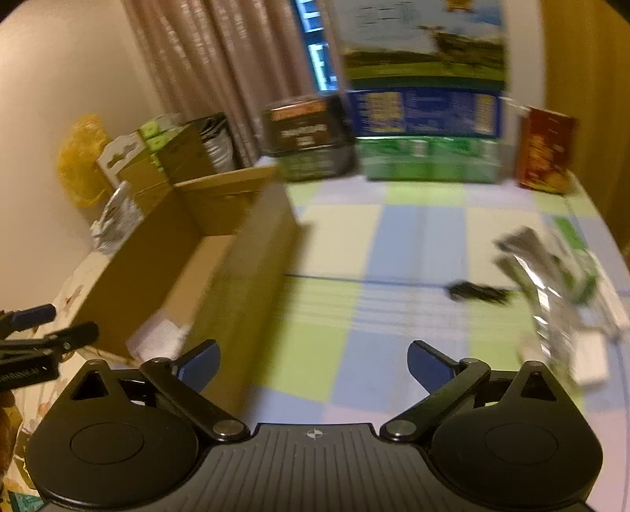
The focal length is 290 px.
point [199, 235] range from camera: 55 centimetres.
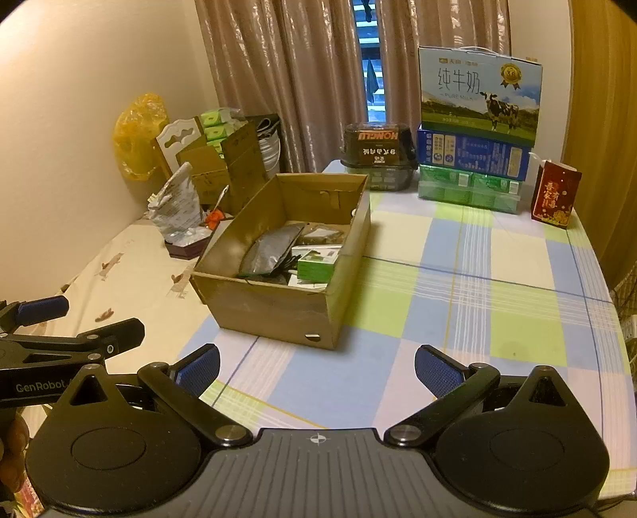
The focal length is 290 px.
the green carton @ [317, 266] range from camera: 45 centimetres.
